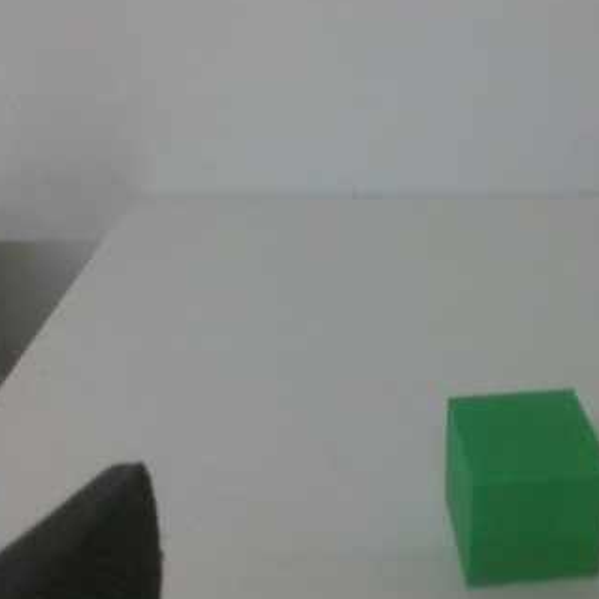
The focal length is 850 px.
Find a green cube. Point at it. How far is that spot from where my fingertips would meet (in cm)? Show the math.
Where the fingertips would meet: at (433, 506), depth ≈ 11.9 cm
Green cube: at (530, 466), depth ≈ 29.7 cm
Ahead = object depth − fingertip depth = 29.7 − 11.9 = 17.8 cm
Right of the fingertips ≈ 3.9 cm
Down from the fingertips ≈ 2.9 cm
Total distance = √(ahead² + right² + down²) = √(17.8² + 3.9² + 2.9²) = 18.5 cm
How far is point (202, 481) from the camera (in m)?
0.37
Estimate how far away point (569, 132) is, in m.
0.61
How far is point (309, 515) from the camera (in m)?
0.35
